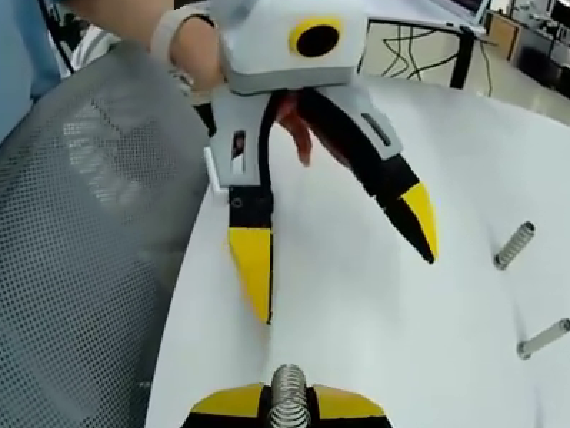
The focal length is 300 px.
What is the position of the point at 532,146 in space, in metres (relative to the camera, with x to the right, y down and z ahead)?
(0.417, -0.134, 0.381)

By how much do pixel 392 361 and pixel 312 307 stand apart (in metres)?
0.073

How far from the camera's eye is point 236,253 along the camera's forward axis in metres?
0.146

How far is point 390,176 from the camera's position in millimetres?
170

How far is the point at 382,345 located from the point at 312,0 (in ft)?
0.709

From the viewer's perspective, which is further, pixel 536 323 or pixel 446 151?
pixel 446 151

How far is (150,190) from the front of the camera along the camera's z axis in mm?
262

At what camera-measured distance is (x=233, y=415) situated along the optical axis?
75 mm

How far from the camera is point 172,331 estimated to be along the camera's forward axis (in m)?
0.207

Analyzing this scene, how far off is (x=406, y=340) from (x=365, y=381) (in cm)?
4.5

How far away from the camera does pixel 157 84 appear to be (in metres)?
0.283

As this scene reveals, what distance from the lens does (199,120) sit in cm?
33.7

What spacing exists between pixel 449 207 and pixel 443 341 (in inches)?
5.80

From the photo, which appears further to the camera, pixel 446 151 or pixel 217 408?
pixel 446 151

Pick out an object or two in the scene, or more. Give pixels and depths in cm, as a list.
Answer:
- spring [292, 418]: 8.7 cm

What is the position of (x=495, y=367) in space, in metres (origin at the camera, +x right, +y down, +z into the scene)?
(0.166, 0.112, 0.172)

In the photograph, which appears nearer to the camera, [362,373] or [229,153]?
[229,153]

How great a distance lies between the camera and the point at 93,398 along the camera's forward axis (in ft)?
0.510
